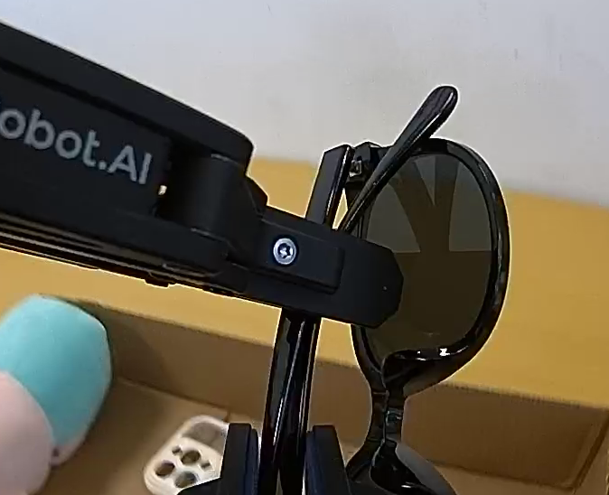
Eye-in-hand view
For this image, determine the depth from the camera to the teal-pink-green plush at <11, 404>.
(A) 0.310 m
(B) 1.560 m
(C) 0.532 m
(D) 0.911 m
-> A
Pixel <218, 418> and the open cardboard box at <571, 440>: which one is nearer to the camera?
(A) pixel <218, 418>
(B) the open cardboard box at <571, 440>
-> B
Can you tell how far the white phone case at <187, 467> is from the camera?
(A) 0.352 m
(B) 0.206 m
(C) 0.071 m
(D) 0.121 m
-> A
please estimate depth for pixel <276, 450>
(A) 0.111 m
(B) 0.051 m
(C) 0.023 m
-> A
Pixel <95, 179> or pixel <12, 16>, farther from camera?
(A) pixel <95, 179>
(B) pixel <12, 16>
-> B
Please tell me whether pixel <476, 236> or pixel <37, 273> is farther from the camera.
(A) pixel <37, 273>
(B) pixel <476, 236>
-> A
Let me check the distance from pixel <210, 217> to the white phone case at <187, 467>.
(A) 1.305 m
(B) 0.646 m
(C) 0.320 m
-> C
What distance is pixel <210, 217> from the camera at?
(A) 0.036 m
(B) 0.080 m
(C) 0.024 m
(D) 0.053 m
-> B
